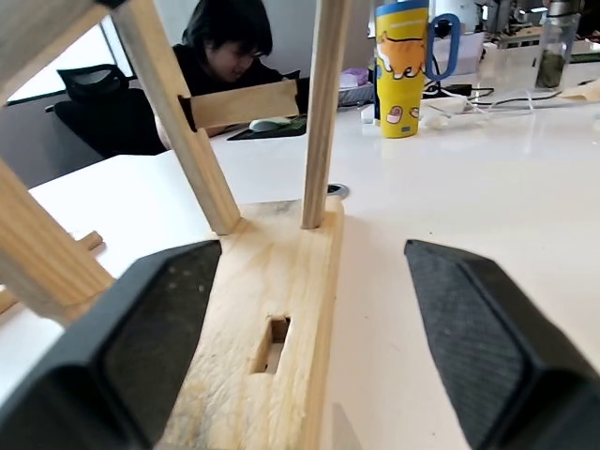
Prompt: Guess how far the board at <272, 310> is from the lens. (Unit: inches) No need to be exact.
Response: 6

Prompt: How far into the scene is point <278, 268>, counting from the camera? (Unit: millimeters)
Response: 197

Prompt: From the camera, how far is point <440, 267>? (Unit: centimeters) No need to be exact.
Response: 8

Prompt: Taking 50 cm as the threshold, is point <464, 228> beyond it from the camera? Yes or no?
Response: No.

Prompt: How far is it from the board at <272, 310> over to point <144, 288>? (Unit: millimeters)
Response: 109

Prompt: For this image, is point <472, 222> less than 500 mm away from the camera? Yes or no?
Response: Yes.

